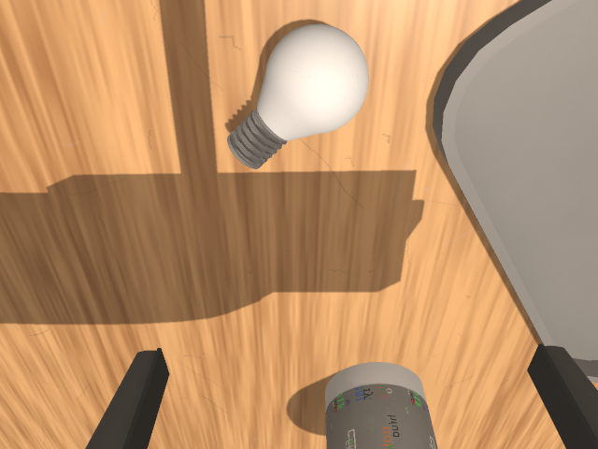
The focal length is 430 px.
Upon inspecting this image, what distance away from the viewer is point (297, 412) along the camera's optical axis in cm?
28.8

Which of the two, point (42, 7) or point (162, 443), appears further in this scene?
point (162, 443)

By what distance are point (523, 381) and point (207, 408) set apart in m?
0.204

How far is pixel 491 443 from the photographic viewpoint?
305 millimetres

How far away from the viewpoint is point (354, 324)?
23.7 centimetres

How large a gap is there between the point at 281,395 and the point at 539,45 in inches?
9.29

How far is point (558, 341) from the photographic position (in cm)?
23.7

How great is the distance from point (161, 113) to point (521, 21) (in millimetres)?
132

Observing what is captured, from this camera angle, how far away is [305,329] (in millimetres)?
241

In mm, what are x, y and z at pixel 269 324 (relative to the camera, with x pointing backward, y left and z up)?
(-239, 16, -56)

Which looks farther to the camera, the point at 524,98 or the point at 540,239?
the point at 540,239

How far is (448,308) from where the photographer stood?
0.228 metres

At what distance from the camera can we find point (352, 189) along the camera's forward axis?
18.8cm

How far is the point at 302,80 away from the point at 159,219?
4.16 inches

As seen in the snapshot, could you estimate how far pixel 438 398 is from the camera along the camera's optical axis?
0.275 metres

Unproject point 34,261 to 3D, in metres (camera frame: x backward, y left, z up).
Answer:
(-0.216, 0.134, -0.019)

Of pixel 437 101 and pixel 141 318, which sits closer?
pixel 437 101
